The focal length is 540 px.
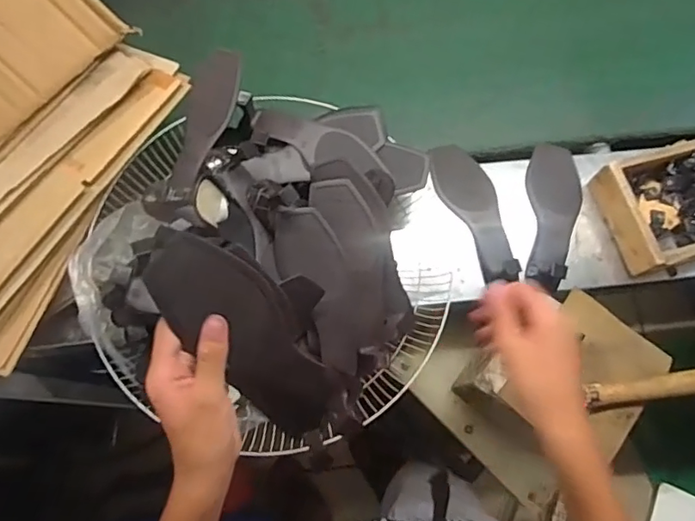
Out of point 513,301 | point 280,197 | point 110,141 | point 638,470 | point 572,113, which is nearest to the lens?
point 513,301

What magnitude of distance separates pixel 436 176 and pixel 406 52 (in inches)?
8.81

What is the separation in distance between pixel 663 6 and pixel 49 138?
98.9 centimetres

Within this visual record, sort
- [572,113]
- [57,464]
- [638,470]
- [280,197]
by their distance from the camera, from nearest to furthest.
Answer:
[280,197], [572,113], [57,464], [638,470]

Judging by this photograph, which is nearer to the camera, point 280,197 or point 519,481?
point 280,197

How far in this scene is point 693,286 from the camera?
150.3 centimetres

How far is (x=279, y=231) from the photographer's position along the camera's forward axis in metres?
0.61

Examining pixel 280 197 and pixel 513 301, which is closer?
pixel 513 301

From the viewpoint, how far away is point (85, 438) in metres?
1.26

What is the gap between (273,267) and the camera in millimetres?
614

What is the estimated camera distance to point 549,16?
90.0 centimetres

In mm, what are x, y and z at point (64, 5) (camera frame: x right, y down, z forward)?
(-344, -310, 659)

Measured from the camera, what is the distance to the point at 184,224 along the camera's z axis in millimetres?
581

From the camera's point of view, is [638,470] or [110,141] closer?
[110,141]

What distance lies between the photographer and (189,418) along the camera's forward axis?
0.40m

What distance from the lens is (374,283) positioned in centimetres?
63.8

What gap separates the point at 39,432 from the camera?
1.14m

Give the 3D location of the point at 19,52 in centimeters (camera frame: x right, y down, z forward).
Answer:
(-39.5, -25.0, 65.3)

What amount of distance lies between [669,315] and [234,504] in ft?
4.21

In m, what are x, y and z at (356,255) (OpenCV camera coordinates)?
(0.010, -0.006, 0.632)

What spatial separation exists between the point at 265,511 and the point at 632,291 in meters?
1.18

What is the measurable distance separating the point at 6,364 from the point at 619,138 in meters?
0.87

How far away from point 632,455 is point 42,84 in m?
1.48
